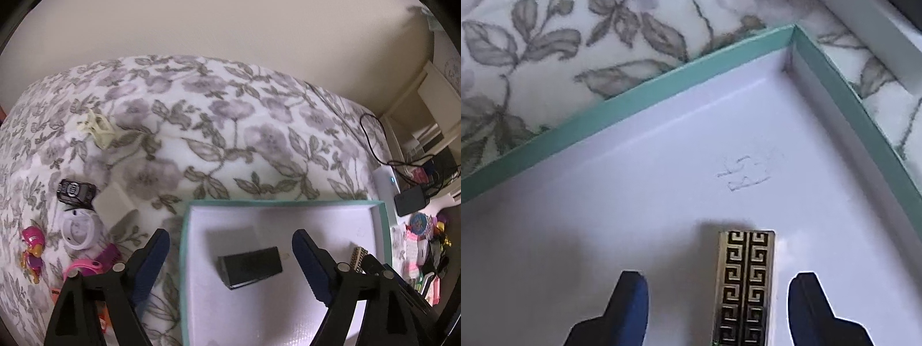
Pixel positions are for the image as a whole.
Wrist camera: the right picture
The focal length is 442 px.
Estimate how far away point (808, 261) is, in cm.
17.1
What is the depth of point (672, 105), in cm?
18.9
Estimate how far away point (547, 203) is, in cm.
18.9
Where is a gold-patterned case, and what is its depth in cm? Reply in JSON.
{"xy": [738, 337], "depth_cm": 14.7}
